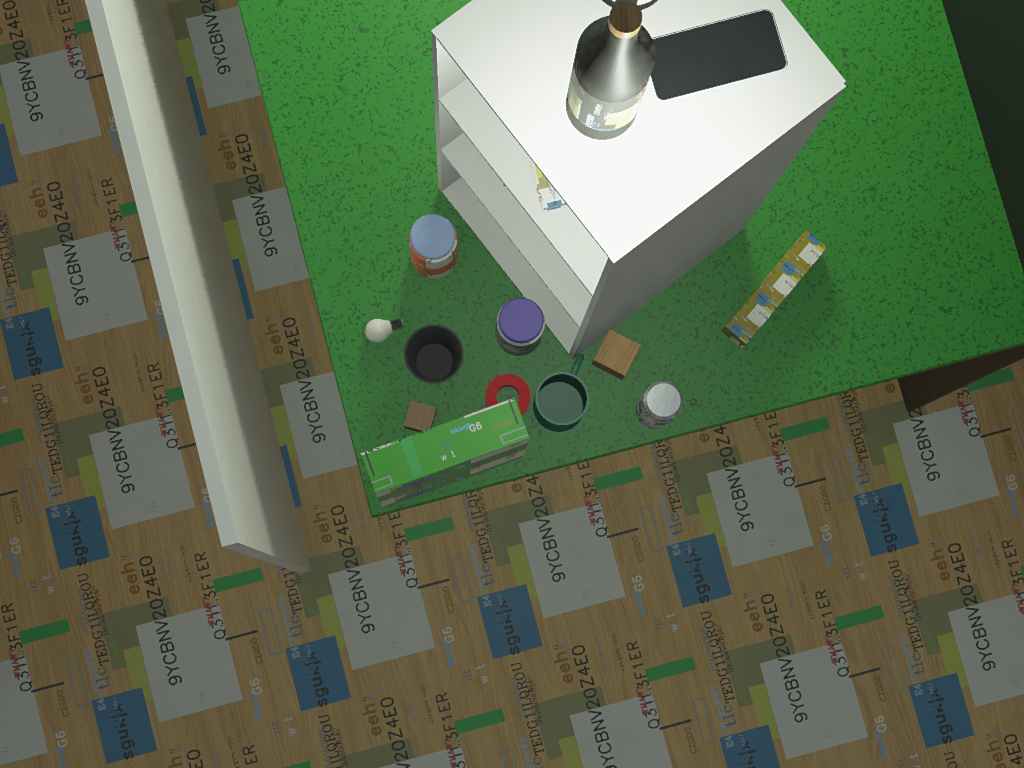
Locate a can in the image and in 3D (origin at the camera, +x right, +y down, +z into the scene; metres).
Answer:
[659, 404], at (0.198, 0.027, 2.658)

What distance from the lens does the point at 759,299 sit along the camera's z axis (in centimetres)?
276.9

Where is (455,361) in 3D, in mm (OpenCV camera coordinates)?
(-79, -31, 2762)

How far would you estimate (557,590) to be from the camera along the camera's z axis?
11.914ft

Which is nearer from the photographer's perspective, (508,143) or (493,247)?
(508,143)

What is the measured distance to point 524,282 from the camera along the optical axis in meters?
2.800

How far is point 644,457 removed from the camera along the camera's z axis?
3665 mm

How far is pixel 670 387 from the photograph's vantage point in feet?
8.732

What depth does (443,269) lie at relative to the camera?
2747 mm

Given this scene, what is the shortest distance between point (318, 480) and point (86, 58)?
0.909 m

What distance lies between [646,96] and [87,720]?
6.487 feet

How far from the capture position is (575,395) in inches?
109.75

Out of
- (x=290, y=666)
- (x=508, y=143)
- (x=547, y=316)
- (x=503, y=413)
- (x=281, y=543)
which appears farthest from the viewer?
(x=290, y=666)

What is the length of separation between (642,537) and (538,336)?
3.399ft

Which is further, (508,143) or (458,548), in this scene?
(458,548)

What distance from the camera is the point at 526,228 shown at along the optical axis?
2558mm

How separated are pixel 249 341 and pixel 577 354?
98.4cm

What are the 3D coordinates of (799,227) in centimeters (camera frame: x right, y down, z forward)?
(41.0, -22.3, 283.0)
